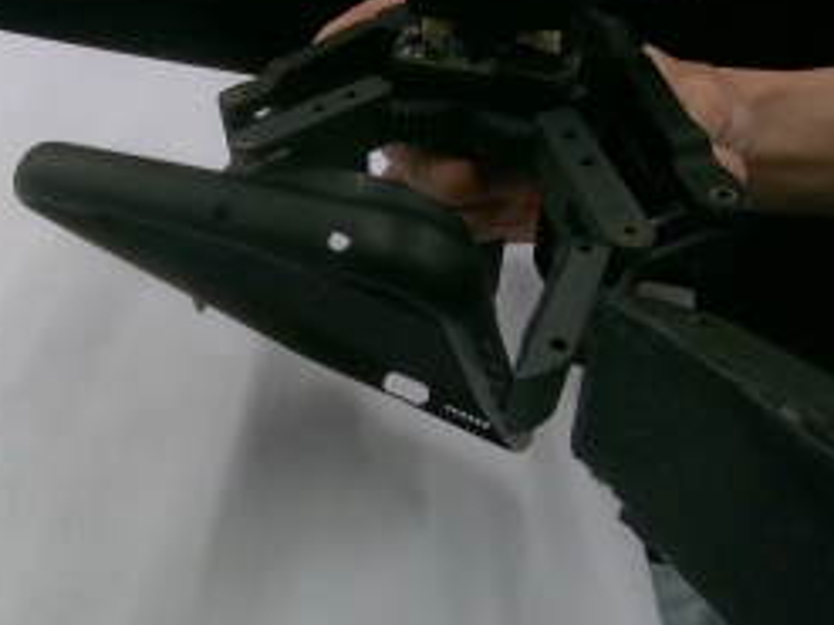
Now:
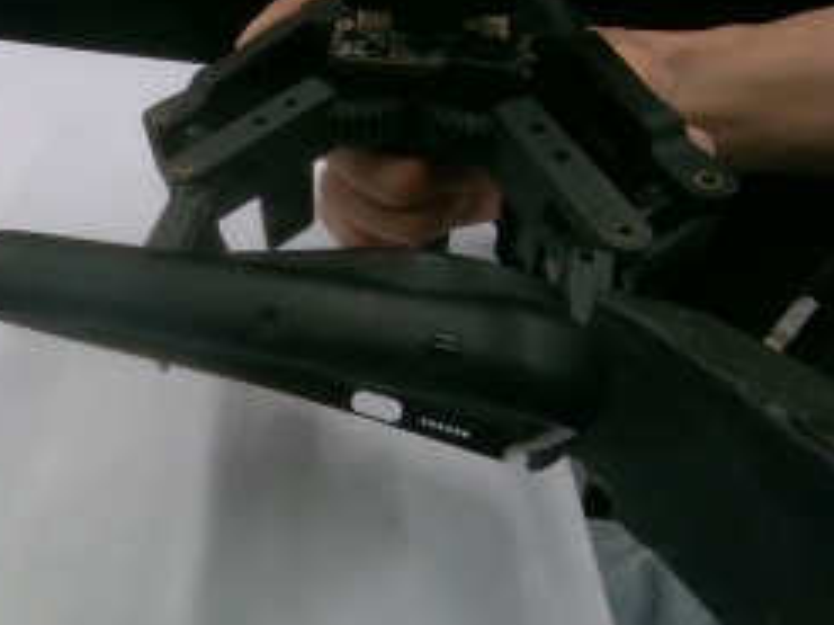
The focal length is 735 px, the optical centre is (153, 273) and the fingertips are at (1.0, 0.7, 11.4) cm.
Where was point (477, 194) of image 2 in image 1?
[529, 204]
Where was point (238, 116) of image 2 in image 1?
[300, 102]
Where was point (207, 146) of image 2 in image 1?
[268, 126]
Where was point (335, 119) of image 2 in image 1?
[389, 115]
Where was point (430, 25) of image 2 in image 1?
[486, 35]
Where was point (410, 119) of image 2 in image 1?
[460, 121]
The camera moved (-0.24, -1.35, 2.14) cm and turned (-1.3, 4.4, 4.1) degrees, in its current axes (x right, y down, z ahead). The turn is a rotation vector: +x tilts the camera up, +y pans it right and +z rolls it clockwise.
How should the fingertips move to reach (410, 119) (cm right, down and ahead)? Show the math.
Match in image 1: (460, 121)
Lens distortion: small
With the camera's turn undone = (460, 121) rotated by (1.3, -4.4, -4.1) degrees = (385, 89)
Shift in y = 89 - 119 = -30 px
Pixels from centre = 89 - 273 = -184 px
Depth = (focal length * move down - pixels from centre * move ahead) / shift = (735 * (-1.35) - (-184) * 2.14) / (-30) = (-992.25 - (-393.76)) / (-30) = -598.49 / (-30) = 19.9 cm
Right of the camera = (x - centre x) * depth / focal length = (410 - 153) * 19.9 / 735 = 7.0 cm
Down from the camera = (y - centre y) * depth / focal length = (119 - 273) * 19.9 / 735 = -4.2 cm
Offset = (right, down, depth) - fingertips = (7.0, -4.2, 19.9) - (1.0, 0.7, 11.4) = (6.0, -4.9, 8.5) cm
Between the fingers? no
